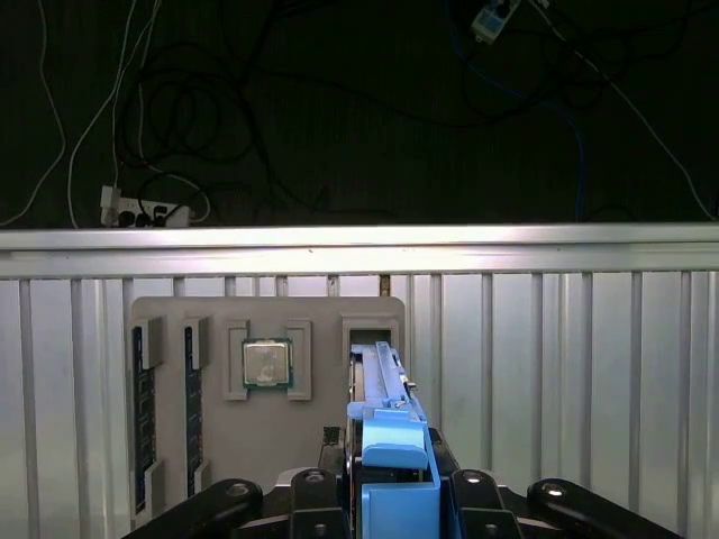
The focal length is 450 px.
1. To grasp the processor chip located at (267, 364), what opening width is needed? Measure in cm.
It's about 3.5 cm across.
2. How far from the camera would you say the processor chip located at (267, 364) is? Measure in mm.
325 mm from the camera.
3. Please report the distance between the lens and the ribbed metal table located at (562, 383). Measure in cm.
About 35.1 cm.
